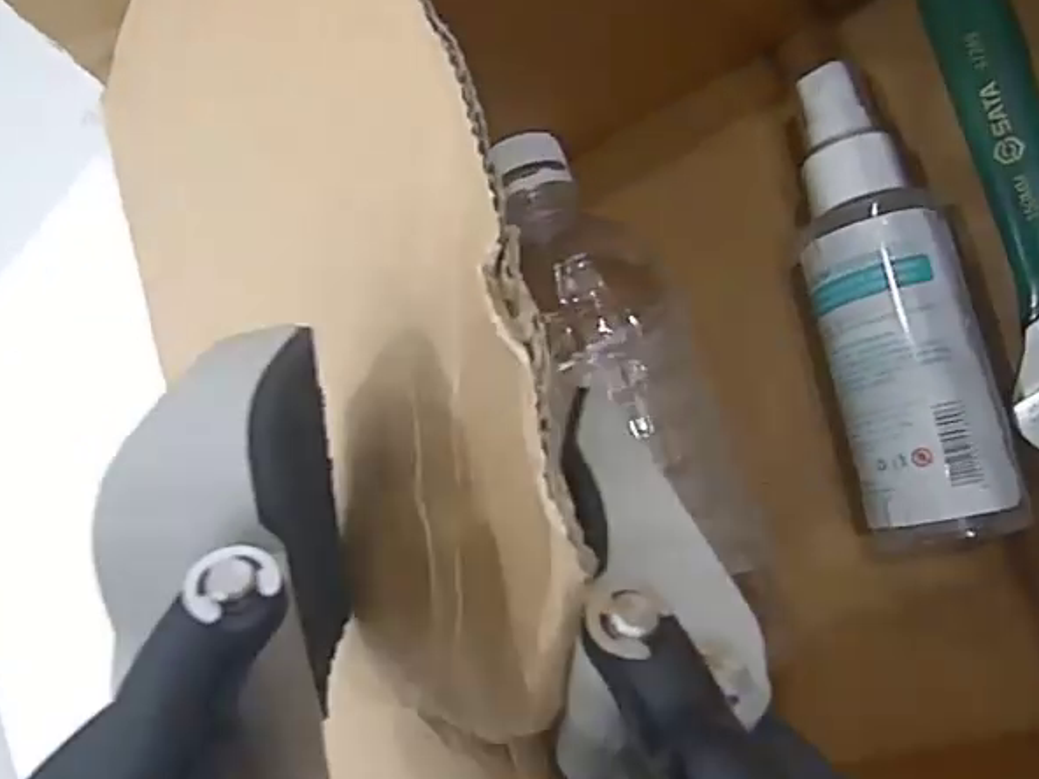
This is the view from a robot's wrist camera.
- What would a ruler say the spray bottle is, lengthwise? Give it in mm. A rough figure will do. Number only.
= 139
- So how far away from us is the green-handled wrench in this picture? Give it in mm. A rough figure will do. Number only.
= 218
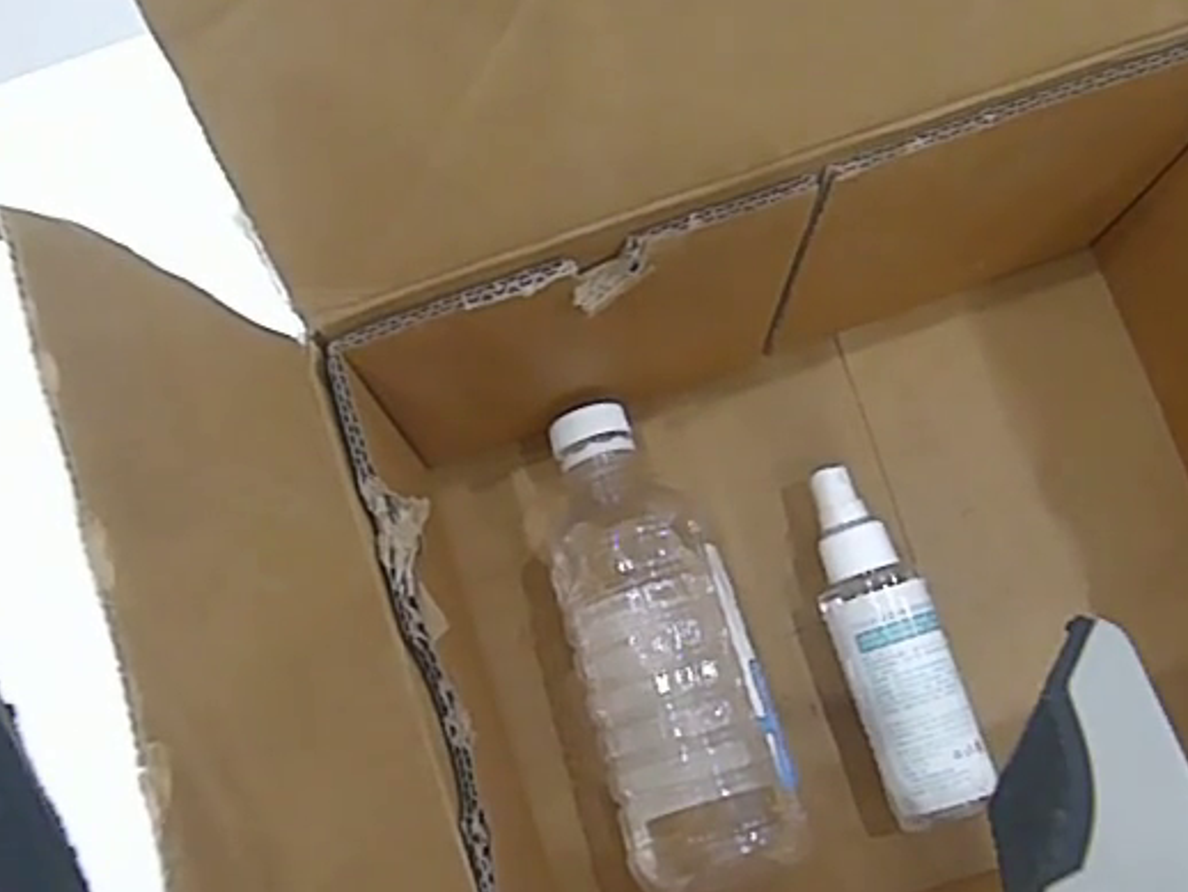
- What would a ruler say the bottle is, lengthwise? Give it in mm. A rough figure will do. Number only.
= 186
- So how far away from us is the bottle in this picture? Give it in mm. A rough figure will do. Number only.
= 391
